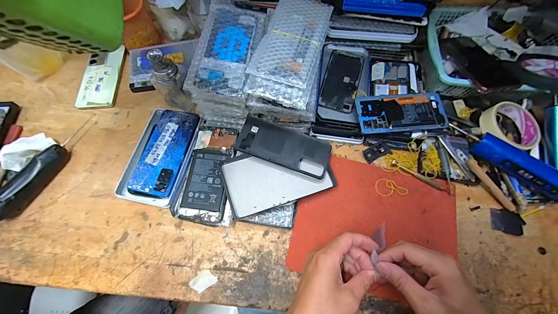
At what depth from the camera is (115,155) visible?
17.47 inches

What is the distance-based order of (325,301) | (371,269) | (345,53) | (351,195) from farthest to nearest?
1. (345,53)
2. (351,195)
3. (371,269)
4. (325,301)

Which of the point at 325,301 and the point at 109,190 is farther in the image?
the point at 109,190

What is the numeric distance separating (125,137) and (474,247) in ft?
2.054

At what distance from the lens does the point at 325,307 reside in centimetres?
25.8

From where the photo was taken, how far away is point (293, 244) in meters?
0.373

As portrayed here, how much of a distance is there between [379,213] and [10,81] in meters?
0.778

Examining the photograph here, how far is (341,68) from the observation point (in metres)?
0.460

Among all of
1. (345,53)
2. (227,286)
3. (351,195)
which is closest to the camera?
(227,286)

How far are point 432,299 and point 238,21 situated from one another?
44.7cm

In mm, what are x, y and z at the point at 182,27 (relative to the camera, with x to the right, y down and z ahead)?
(-202, -271, 499)

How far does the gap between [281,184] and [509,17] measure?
0.522 metres

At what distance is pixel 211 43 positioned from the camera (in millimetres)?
356

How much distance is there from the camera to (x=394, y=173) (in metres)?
0.412

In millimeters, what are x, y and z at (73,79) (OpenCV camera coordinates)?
(-441, -166, 512)

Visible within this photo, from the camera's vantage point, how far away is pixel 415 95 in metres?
0.432

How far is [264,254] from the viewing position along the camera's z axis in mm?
373

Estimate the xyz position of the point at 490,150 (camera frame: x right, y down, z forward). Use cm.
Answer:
(33.9, -1.0, 38.2)

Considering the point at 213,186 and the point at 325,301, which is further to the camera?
the point at 213,186

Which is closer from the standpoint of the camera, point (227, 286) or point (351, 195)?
point (227, 286)

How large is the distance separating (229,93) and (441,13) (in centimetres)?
44.6

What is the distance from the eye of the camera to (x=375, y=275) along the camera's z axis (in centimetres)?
29.8

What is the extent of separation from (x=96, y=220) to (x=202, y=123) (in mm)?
237
